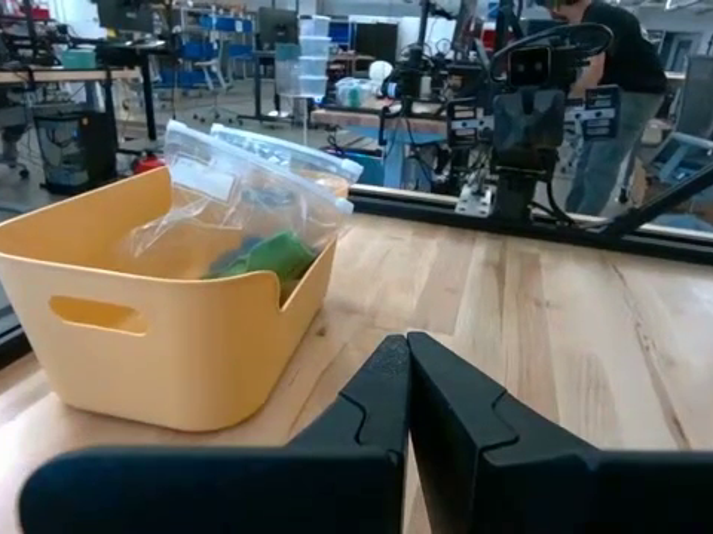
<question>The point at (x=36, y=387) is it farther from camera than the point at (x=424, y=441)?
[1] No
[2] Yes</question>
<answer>2</answer>
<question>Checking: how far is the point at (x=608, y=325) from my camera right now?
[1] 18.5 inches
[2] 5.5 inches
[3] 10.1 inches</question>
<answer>1</answer>
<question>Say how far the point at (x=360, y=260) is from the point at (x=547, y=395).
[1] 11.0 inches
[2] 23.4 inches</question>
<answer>1</answer>
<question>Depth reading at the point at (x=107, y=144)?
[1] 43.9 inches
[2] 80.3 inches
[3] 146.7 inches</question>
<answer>3</answer>
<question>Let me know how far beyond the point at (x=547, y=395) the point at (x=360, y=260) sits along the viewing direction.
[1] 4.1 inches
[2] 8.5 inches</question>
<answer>2</answer>
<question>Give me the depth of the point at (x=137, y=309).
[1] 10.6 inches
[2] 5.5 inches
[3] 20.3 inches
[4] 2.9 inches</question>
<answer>1</answer>
